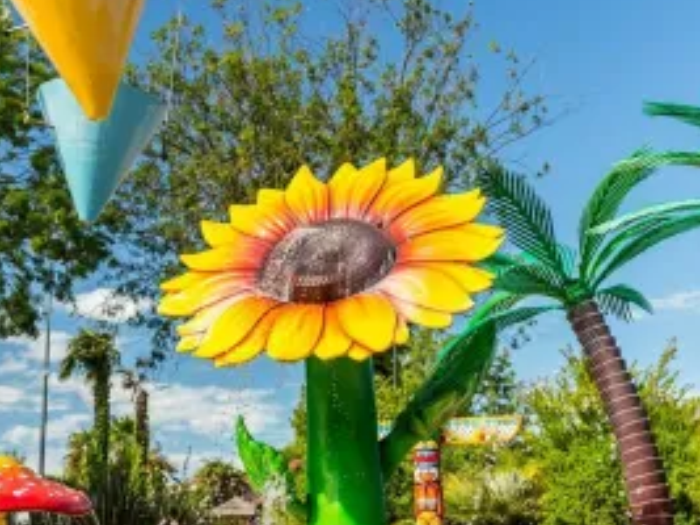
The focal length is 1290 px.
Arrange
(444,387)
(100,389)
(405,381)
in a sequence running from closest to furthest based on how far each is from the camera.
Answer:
(444,387)
(405,381)
(100,389)

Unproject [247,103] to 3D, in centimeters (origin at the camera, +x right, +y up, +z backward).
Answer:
(-196, 302, -2458)

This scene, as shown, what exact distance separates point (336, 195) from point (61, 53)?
3.18 meters

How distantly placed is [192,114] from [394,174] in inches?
682

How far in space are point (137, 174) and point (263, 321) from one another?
18764 millimetres

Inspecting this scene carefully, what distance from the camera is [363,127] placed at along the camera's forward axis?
2418 cm

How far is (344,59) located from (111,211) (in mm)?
5711

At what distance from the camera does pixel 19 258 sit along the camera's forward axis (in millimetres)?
22943

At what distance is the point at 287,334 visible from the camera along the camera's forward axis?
743cm

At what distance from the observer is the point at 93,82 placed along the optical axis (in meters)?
5.41

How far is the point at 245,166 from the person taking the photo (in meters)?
24.3

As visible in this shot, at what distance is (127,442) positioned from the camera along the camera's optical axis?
100.0ft

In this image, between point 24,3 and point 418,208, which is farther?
point 418,208

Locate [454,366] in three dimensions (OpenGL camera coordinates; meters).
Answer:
(0.70, -0.69, -8.55)

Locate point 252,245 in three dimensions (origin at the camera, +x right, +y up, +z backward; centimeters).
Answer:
(-62, 11, -815)

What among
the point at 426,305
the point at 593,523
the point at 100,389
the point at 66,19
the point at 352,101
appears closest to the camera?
the point at 66,19

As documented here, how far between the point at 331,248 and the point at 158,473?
24925 mm

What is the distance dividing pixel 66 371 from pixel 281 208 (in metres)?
31.3

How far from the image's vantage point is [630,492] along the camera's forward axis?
29.7 feet

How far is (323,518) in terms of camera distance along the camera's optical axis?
25.8 ft

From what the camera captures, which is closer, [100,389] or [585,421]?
[585,421]

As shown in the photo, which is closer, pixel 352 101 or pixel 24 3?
pixel 24 3

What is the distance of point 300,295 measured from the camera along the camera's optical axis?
766cm
